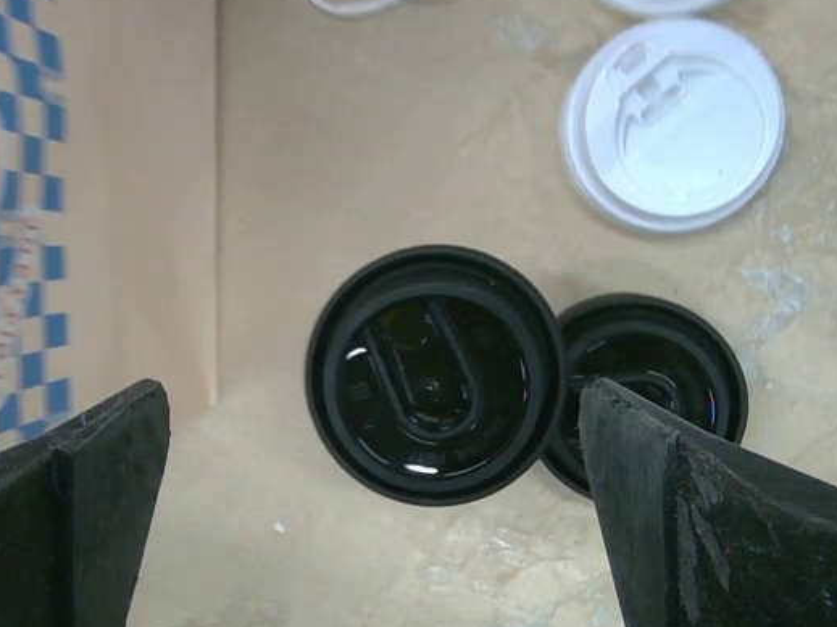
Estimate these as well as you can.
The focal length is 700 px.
Let me know whether the white lid at x=673, y=113 exceeds 10 centimeters in width.
Options: No | Yes
Answer: No
How far off is the black lid at x=436, y=392 from whoever took this picture?
Options: 7 centimeters | 12 centimeters | 22 centimeters
Answer: 22 centimeters
Set the gripper width for the black lid at x=436, y=392: how wide is it?
Options: 4 centimeters | 2 centimeters | 8 centimeters
Answer: 8 centimeters
Depth reading at the white lid at x=673, y=113?
Options: 61 centimeters | 130 centimeters | 29 centimeters
Answer: 29 centimeters
